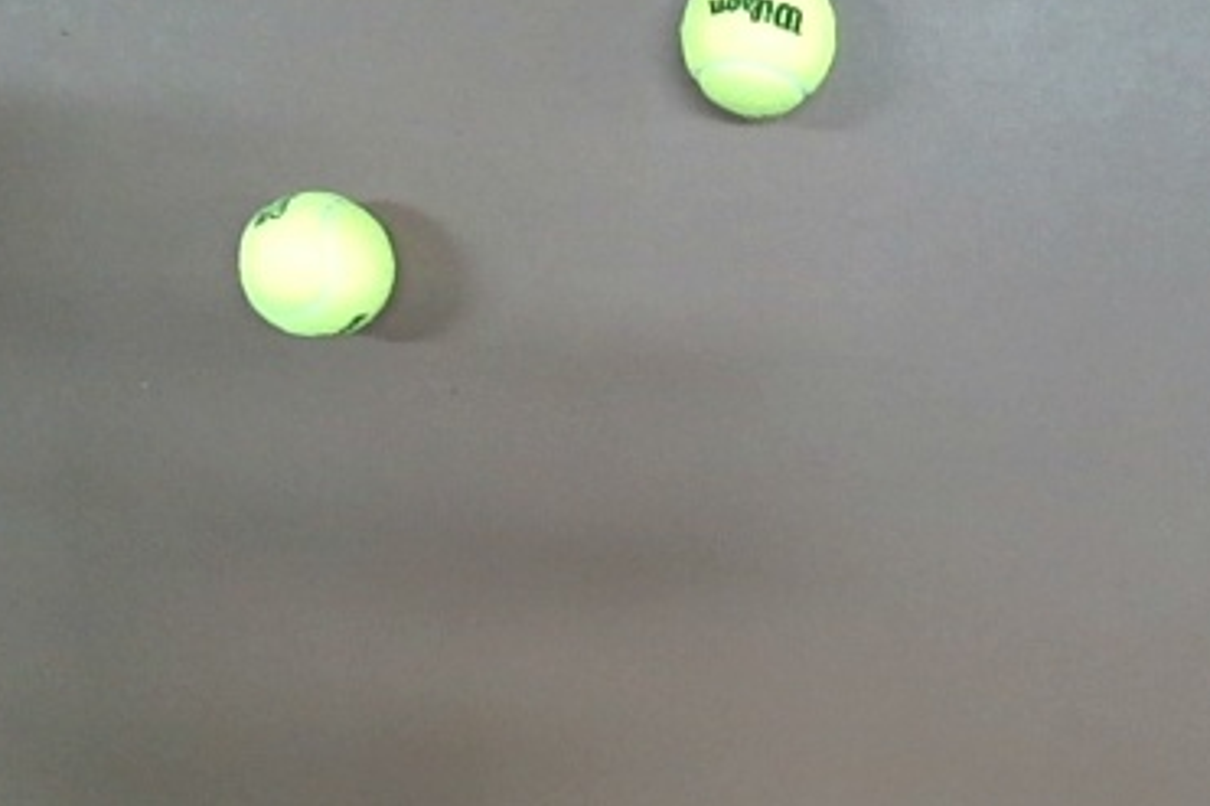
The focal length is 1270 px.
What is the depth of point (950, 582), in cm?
65.5
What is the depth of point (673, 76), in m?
0.596
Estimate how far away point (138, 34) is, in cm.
59.7
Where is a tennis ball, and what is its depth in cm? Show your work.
Position in the image: (758, 24)
Edge pixels: (683, 37), (833, 37)
Apparent size = 833 - 683 = 150 px
Real size ~ 6.5 cm
Depth = focal length * real size / apparent size = 1270 * 6.5 / 150 = 55.0 cm
